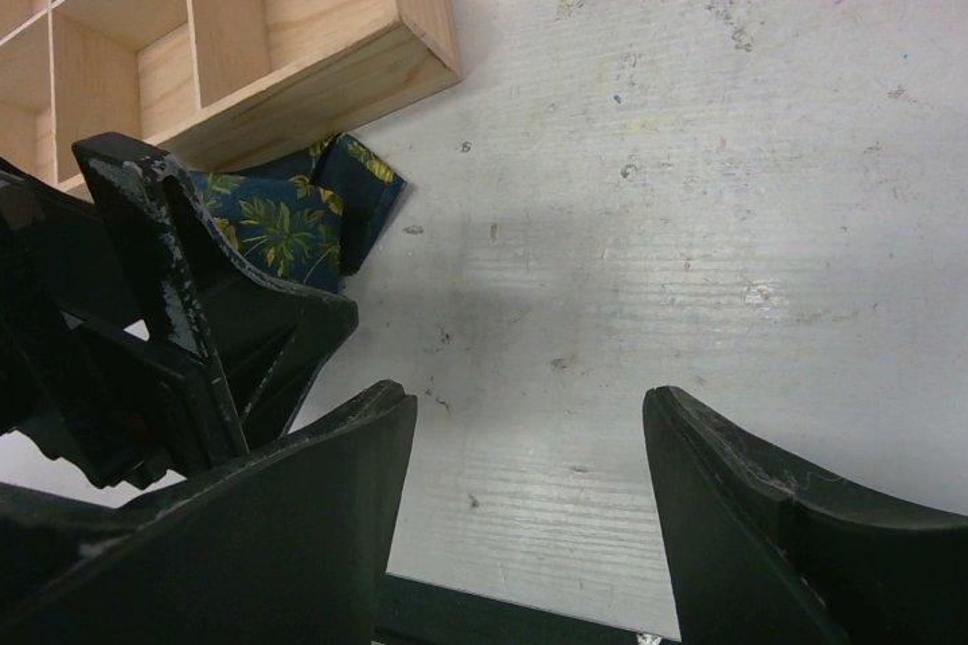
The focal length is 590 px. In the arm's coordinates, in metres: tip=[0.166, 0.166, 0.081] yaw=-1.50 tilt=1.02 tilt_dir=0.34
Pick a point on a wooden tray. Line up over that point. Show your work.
Wooden tray: at (226, 79)
Where the gripper would land: (615, 386)
Offset right in the image ≈ -0.185 m
Offset up in the image ≈ 0.149 m
Image right, in the arm's axes = (cos(yaw), sin(yaw)) = (cos(-1.50), sin(-1.50)) = (0.071, -0.997)
Image up, in the arm's axes = (-sin(yaw), cos(yaw)) = (0.997, 0.071)
Move = offset right × image right + offset up × image up = -0.185 × (0.071, -0.997) + 0.149 × (0.997, 0.071) = (0.135, 0.195) m
Target = tip + move = (0.166, 0.166) + (0.135, 0.195) = (0.301, 0.361) m
Distance to move = √(0.135² + 0.195²) = 0.237 m
Lined up before moving (within 0.02 m)? 0.237 ≥ 0.02, so no
